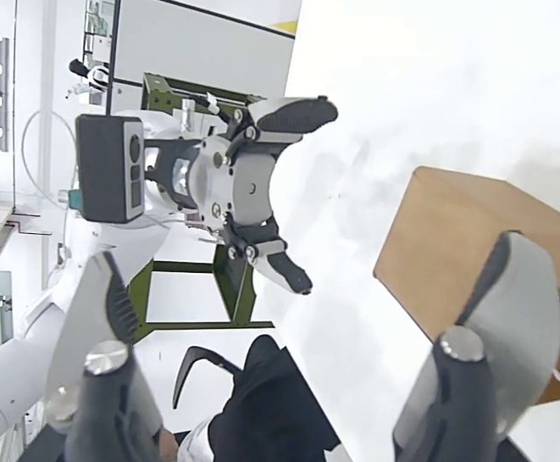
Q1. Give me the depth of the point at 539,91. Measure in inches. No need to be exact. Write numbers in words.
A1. Ten inches.

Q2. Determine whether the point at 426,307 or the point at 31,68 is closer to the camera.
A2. The point at 426,307.

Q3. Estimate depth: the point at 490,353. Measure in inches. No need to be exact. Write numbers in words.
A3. Three inches.

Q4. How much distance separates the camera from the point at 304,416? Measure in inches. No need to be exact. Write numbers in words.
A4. Twenty-seven inches.

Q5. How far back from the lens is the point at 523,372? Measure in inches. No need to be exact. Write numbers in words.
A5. Three inches.

